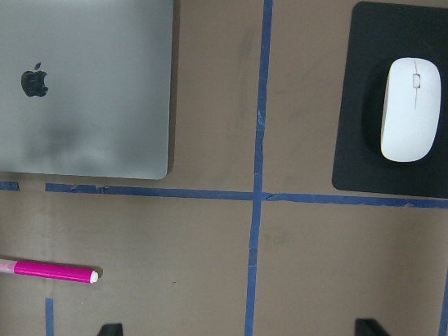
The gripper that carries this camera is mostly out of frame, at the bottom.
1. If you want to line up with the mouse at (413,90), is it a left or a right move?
Right.
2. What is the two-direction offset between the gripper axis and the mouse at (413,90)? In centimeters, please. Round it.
Right by 20 centimeters, up by 14 centimeters.
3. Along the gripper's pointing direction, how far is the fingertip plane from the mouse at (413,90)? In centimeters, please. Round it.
About 26 centimeters.
